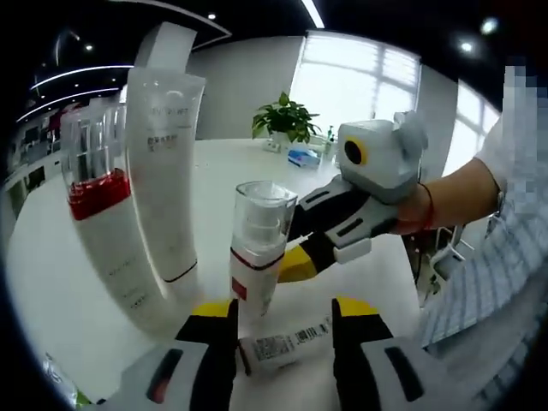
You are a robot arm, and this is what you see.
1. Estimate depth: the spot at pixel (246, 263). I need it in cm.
10.6 centimetres
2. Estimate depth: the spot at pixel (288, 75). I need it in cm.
194.9 centimetres
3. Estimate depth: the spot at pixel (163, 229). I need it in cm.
10.4 centimetres
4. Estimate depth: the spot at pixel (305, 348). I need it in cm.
10.4 centimetres
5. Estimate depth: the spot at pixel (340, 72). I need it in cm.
172.5 centimetres
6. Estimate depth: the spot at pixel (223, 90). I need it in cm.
232.2 centimetres
